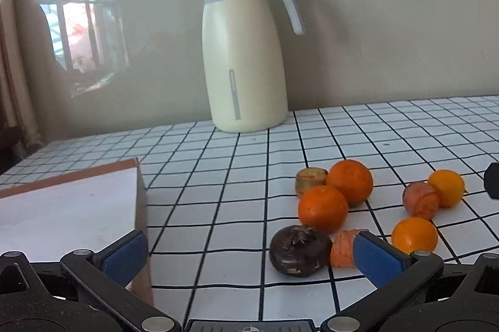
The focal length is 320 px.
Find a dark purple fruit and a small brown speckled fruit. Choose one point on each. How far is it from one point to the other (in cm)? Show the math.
Dark purple fruit: at (299, 249), depth ≈ 19.8 cm
Small brown speckled fruit: at (308, 177), depth ≈ 28.9 cm
Difference across the image ≈ 4.7 cm
Depth difference = 28.9 - 19.8 = 9.1 cm
Distance = √(difference across the image² + depth difference²) = √(4.7² + 9.1²) = 10.2 cm
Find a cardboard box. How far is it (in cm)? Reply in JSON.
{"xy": [45, 219], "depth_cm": 30.0}
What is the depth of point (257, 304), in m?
0.186
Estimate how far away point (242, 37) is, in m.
0.456
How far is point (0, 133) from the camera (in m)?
0.549
